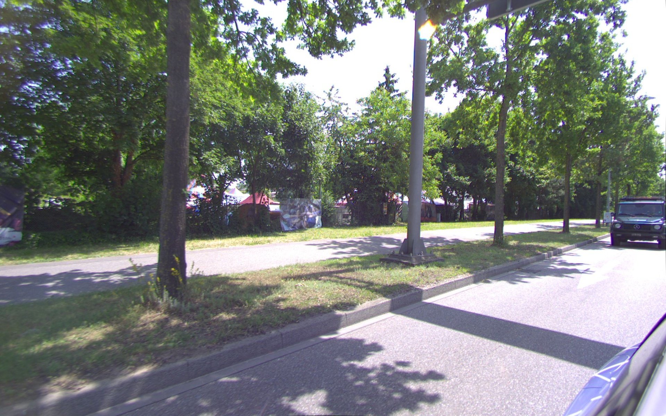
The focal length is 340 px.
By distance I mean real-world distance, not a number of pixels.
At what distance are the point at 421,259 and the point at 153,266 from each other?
5.79 metres

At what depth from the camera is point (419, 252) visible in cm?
860

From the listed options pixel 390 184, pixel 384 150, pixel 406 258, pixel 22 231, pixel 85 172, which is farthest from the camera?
pixel 384 150

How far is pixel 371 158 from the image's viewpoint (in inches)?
956

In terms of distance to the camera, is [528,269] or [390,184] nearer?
[528,269]

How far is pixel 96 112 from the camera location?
9126 millimetres

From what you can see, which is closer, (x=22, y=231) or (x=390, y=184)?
(x=22, y=231)

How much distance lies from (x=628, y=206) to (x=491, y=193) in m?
16.3

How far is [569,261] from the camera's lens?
31.8 ft

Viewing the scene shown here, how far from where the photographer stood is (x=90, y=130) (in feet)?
36.1

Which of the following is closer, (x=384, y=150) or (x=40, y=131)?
(x=40, y=131)

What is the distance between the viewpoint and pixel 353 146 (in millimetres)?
27040

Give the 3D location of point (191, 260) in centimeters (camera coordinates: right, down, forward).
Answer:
(-301, 120, 757)

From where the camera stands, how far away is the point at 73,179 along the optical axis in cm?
1254

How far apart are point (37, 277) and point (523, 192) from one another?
43.7m

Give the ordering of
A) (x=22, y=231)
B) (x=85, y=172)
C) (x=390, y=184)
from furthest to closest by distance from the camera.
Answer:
(x=390, y=184), (x=85, y=172), (x=22, y=231)

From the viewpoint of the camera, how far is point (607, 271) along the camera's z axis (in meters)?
8.12

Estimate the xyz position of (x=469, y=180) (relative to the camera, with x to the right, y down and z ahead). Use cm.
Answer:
(1244, -197, 3032)

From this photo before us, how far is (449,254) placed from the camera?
9.78 meters

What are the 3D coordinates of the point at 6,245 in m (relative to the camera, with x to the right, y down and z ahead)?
(-8.83, 1.10, 9.44)

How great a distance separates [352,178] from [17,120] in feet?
57.6

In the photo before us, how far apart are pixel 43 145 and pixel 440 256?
13.6 m

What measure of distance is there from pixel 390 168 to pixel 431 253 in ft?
48.6
